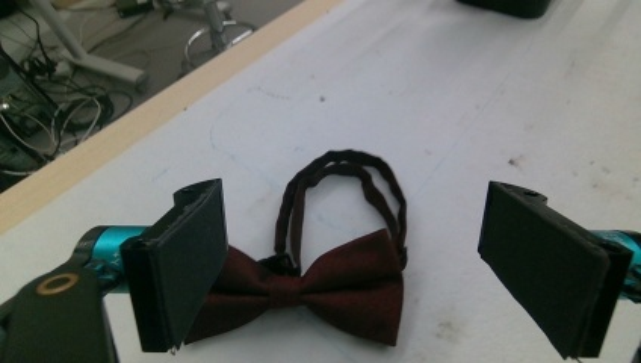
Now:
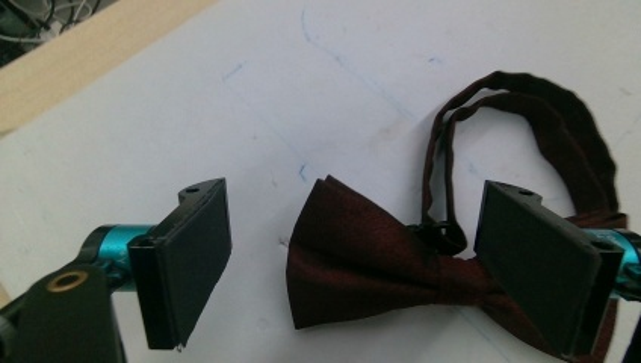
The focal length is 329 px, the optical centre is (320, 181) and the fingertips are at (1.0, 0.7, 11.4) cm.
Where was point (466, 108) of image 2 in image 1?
[311, 176]
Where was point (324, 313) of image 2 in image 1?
[202, 327]
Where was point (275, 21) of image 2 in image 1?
[193, 137]
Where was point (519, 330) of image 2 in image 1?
[344, 323]
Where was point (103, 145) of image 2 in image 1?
[63, 237]
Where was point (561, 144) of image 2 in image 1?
[375, 192]
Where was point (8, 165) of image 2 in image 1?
out of view
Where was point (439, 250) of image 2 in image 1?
[274, 272]
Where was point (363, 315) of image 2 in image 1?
[234, 326]
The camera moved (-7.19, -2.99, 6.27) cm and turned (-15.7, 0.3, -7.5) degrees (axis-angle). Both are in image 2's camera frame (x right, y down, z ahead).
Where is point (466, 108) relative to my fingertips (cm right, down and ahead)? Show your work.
In image 1: (311, 176)
Lens distortion: small
With the camera's turn undone = (311, 176) rotated by (15.7, -0.3, 7.5) degrees = (316, 82)
Shift in x = 316 - 466 = -150 px
Pixels from centre = 316 - 320 = -4 px
Depth = (focal length * move right - pixels from centre * move ahead) / shift = (329 * (-7.19) - (-4) * 6.27) / (-150) = (-2365.51 - (-25.08)) / (-150) = -2340.43 / (-150) = 15.6 cm
Right of the camera = (x - centre x) * depth / focal length = (466 - 320) * 15.6 / 329 = 6.9 cm
Down from the camera = (y - centre y) * depth / focal length = (108 - 181) * 15.6 / 329 = -3.5 cm
From the fingertips = (right, down, depth) - fingertips = (6.9, -3.5, 15.6) - (1.0, 0.7, 11.4) = (5.9, -4.2, 4.2) cm
Between the fingers? no
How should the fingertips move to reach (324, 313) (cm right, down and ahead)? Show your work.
In image 1: (202, 327)
Lens distortion: small
With the camera's turn undone = (202, 327) rotated by (15.7, -0.3, 7.5) degrees = (197, 214)
Shift in x = 197 - 324 = -127 px
Pixels from centre = 197 - 320 = -123 px
Depth = (focal length * move right - pixels from centre * move ahead) / shift = (329 * (-7.19) - (-123) * 6.27) / (-127) = (-2365.51 - (-771.21)) / (-127) = -1594.3 / (-127) = 12.6 cm
Right of the camera = (x - centre x) * depth / focal length = (324 - 320) * 12.6 / 329 = 0.2 cm
Down from the camera = (y - centre y) * depth / focal length = (313 - 181) * 12.6 / 329 = 5.1 cm
From the fingertips = (right, down, depth) - fingertips = (0.2, 5.1, 12.6) - (1.0, 0.7, 11.4) = (-0.8, 4.4, 1.2) cm
Between the fingers? no
